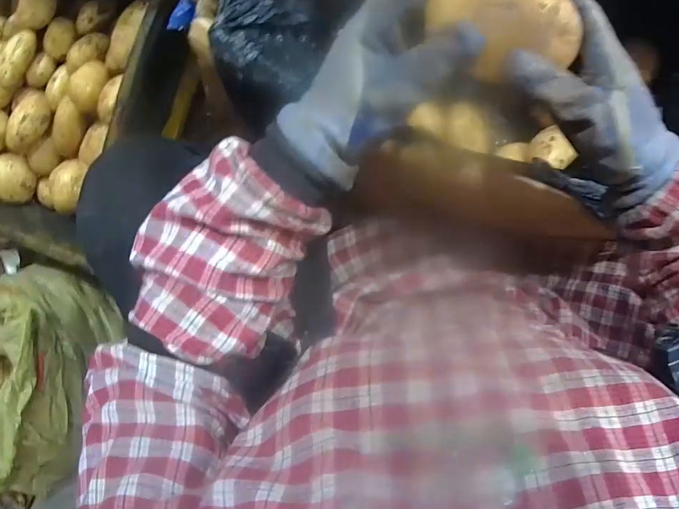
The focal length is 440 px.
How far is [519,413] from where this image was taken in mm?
180

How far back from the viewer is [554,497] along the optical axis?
0.15 metres

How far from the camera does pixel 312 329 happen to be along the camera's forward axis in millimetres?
351

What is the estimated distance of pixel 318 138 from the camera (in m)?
0.25

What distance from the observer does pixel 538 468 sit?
157mm

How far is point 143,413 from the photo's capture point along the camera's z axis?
22.8 cm
